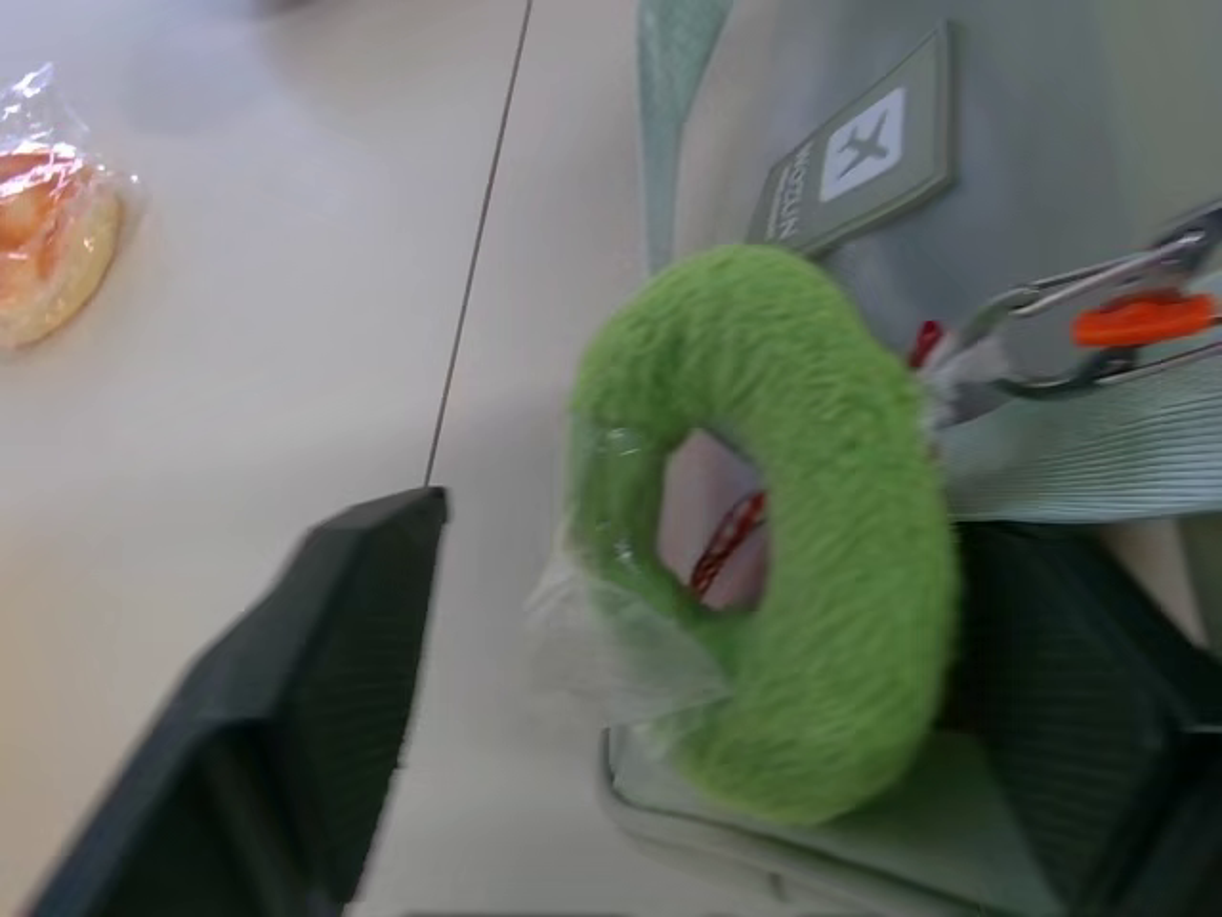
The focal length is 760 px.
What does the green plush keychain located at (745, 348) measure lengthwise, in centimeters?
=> 6.0 cm.
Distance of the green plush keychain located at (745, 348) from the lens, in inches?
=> The camera is 3.3 in from the green plush keychain located at (745, 348).
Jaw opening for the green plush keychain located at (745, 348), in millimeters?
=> I'd estimate 36 mm.
